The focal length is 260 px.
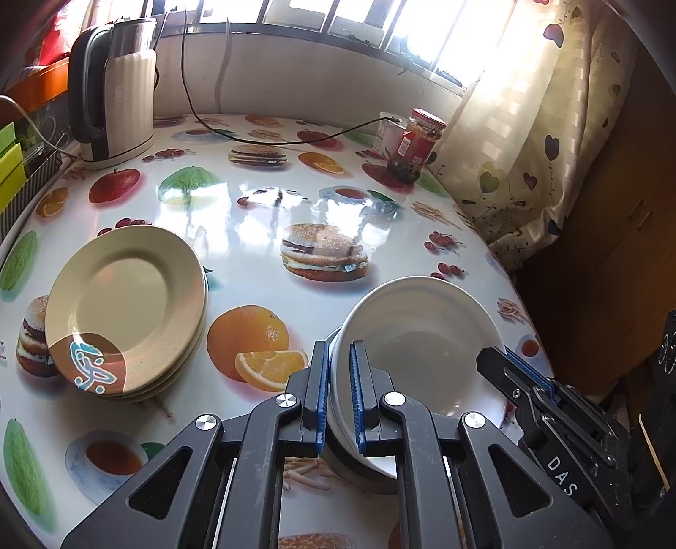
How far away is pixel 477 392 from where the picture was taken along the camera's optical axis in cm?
13.9

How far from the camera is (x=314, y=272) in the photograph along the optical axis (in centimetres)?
25.0

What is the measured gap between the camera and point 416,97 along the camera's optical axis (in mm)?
509

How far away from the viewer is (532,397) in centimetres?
9.4

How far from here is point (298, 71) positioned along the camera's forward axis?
0.420 meters

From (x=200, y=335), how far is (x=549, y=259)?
1058 millimetres

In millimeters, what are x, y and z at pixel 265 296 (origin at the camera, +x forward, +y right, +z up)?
(218, -61, -12)

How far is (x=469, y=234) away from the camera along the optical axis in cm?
39.9

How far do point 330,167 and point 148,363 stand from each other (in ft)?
1.230

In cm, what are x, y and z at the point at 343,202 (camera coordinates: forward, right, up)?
(33.9, 1.0, 10.9)

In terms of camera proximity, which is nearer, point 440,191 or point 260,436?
point 260,436

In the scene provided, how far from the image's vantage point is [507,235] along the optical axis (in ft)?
1.771

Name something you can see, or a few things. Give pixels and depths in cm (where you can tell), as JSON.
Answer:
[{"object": "red-lidded jar", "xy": [416, 146], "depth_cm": 38.9}, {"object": "electric kettle", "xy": [114, 93]}, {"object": "curtain", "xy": [541, 161], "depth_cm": 45.2}, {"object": "white bowl", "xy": [418, 351], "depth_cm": 15.6}]

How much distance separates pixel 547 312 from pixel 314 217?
3.136 ft

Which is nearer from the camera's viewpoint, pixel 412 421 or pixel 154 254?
pixel 412 421

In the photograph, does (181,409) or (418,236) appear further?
(418,236)

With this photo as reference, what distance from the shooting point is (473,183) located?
520 millimetres

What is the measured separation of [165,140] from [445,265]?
49.8 cm
